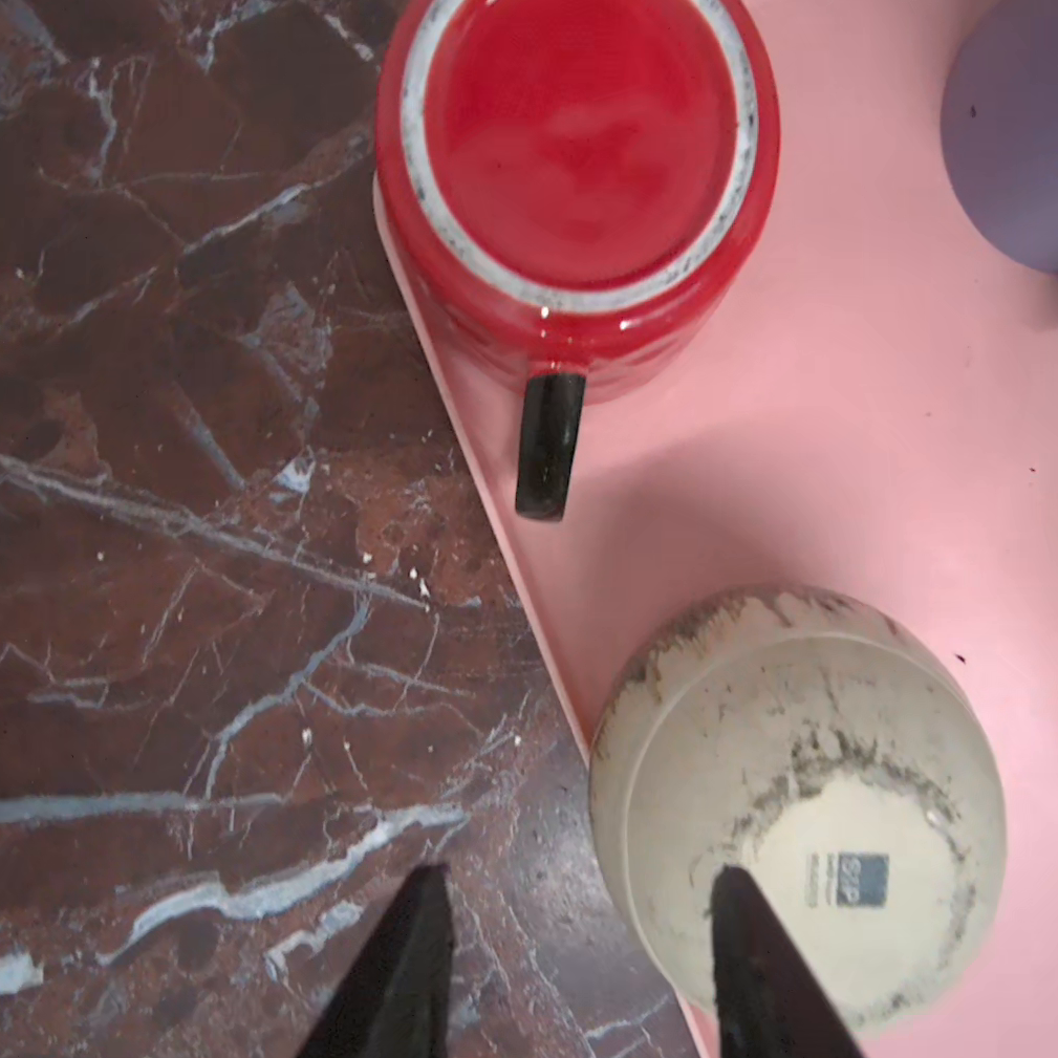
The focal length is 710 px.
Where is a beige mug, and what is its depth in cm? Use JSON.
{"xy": [797, 807], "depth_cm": 14.3}
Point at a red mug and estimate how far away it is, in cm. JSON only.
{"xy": [579, 133], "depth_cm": 14.0}
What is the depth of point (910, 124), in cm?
22.7
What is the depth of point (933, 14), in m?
0.225
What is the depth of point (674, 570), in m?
0.230
